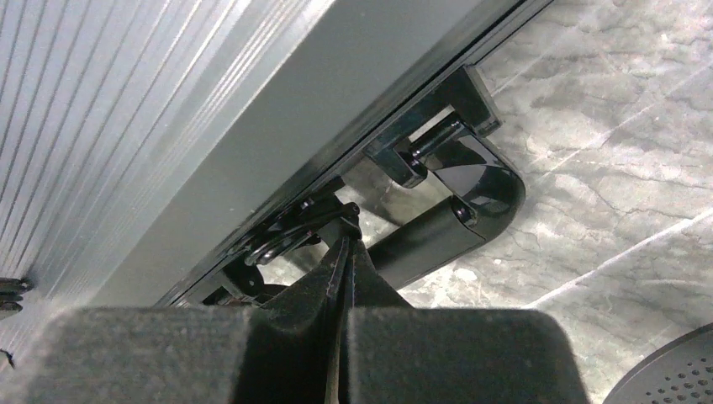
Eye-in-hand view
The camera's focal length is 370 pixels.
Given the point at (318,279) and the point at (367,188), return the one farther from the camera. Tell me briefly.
I'd go with the point at (367,188).
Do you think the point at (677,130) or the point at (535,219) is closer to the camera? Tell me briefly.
Should be the point at (677,130).
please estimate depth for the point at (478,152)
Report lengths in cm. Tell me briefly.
That's 10.9 centimeters.
